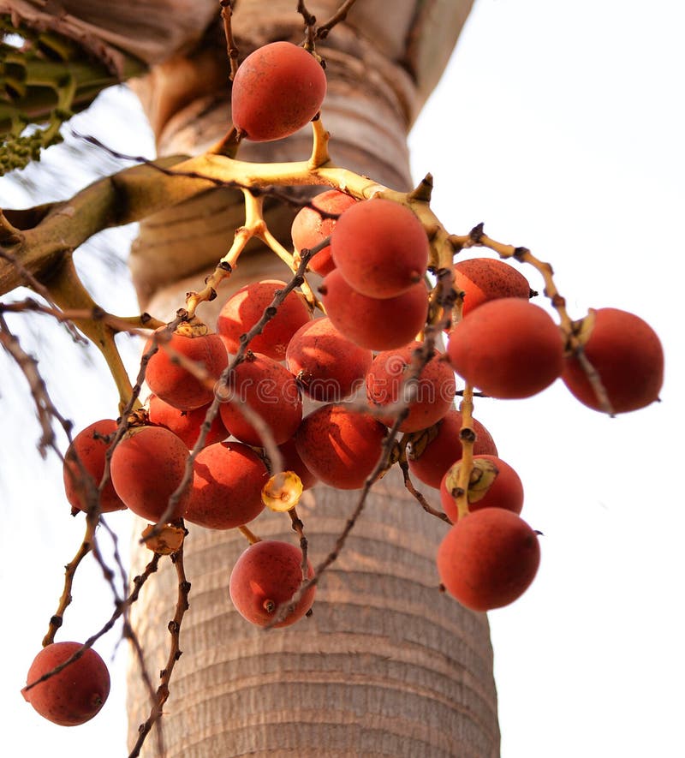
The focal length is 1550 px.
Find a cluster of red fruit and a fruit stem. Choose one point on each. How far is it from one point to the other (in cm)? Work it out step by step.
Cluster of red fruit: at (334, 377), depth ≈ 74.6 cm
Fruit stem: at (466, 450), depth ≈ 63.9 cm
Difference in the image plane ≈ 6.3 cm
Depth difference = 74.6 − 63.9 = 10.7 cm
Total distance = √(difference in the image plane² + depth difference²) = √(6.3² + 10.7²) = 12.4 cm
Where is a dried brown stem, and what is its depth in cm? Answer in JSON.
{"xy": [171, 653], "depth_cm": 73.6}
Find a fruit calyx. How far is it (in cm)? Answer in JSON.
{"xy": [475, 479], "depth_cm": 65.7}
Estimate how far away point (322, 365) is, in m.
0.742
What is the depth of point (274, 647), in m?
0.876
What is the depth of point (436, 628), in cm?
90.0
